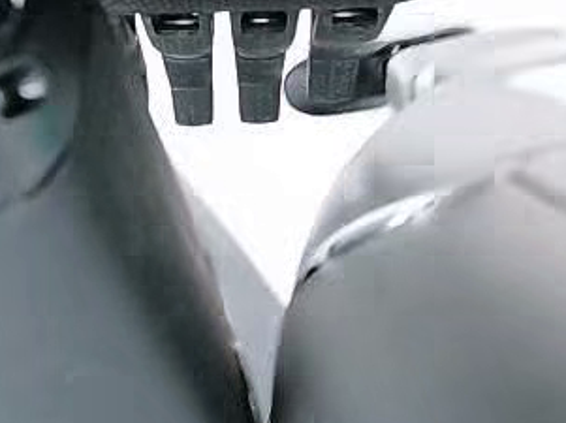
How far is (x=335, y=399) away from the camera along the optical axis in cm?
9.0

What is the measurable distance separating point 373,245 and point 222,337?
41 millimetres

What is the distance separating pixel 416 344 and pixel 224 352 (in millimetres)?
30

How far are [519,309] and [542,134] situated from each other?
4.8 centimetres

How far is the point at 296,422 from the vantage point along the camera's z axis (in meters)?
0.09

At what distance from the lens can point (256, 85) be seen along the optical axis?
19.5cm

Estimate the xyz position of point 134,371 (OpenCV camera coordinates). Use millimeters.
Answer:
(-19, 20, 69)

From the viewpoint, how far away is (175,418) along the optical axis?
0.249ft

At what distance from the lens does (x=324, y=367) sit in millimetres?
95

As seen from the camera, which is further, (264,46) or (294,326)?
(264,46)

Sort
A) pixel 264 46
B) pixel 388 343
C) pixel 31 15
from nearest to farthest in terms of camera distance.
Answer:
pixel 31 15 < pixel 388 343 < pixel 264 46

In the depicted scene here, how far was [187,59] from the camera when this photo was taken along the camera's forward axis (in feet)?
0.52

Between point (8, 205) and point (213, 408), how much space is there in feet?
0.15

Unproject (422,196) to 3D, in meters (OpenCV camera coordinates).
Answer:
(0.023, -0.003, 0.101)

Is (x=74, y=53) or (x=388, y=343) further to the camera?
(x=388, y=343)

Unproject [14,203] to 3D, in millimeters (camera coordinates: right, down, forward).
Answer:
(-26, -1, 51)

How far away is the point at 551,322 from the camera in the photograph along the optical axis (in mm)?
87

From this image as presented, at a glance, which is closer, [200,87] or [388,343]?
[388,343]

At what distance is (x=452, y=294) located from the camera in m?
0.10

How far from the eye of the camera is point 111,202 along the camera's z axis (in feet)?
0.19

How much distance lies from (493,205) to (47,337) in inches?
3.35

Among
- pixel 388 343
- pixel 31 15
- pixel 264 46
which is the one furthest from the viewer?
pixel 264 46

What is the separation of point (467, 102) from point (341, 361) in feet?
0.27
